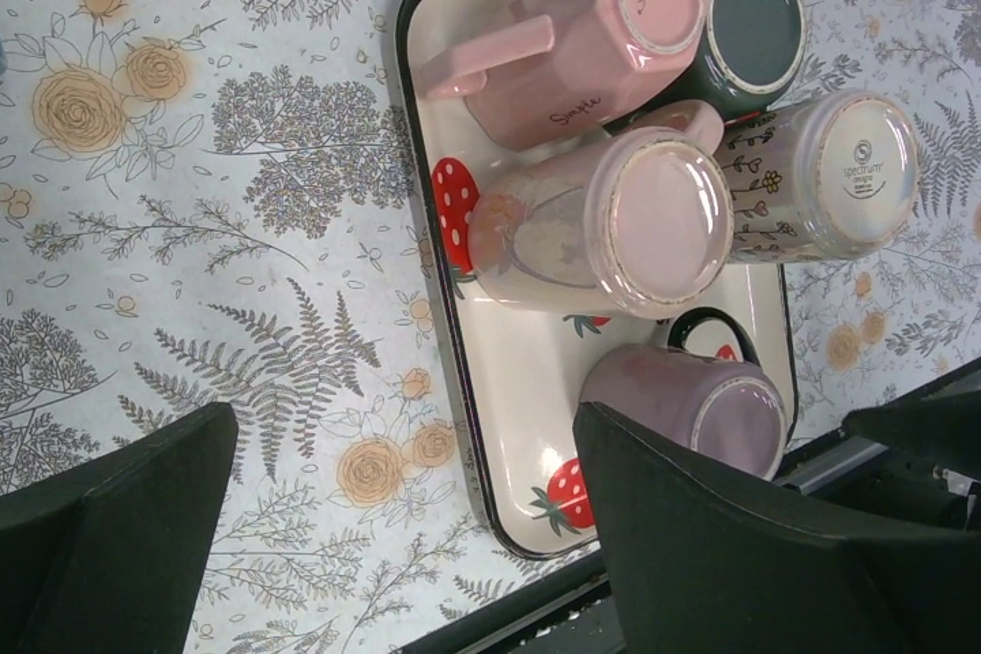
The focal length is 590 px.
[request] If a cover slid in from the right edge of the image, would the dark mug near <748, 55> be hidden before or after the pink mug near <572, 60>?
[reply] Before.
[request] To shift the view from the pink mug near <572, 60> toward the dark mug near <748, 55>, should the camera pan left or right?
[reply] Right.
